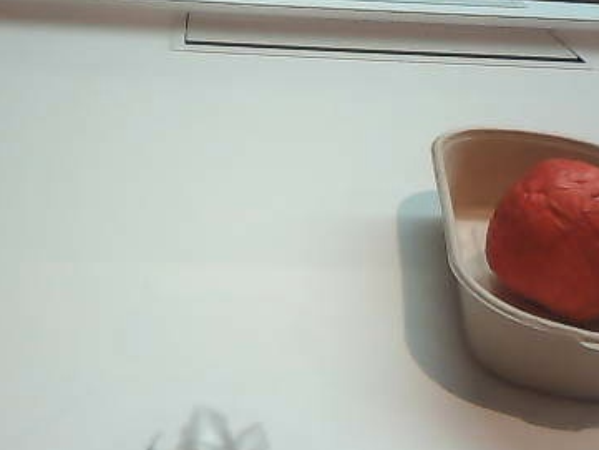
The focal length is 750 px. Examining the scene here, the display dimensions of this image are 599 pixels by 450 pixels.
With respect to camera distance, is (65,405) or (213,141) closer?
(65,405)

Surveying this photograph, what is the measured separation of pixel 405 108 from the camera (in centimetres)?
60.5

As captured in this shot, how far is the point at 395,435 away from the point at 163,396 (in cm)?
9.7

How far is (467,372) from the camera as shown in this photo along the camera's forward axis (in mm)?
349

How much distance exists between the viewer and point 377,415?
1.051ft

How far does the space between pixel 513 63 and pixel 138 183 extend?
0.414 meters

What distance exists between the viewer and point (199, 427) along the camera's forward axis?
30.4cm

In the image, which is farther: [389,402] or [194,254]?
[194,254]

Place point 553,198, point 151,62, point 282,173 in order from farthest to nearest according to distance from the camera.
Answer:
point 151,62 → point 282,173 → point 553,198

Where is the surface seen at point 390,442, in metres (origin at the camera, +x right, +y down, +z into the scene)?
(0.036, 0.087, 0.310)

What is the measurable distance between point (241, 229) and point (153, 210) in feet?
0.179

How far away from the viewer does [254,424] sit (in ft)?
1.015

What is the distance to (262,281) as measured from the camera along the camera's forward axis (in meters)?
0.391

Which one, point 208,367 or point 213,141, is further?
point 213,141

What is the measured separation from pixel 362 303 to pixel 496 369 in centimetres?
7.4

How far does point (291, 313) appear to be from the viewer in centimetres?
37.2

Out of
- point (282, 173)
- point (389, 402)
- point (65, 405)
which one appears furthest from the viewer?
point (282, 173)

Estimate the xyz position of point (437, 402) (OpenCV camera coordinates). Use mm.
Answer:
(58, 76, 331)

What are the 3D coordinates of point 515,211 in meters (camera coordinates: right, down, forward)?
(0.101, -0.006, 0.362)

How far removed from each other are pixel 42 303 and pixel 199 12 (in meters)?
0.490

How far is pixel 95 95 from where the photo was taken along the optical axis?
57.1cm

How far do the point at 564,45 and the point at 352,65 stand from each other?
0.803 ft

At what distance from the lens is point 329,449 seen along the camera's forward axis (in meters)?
0.303
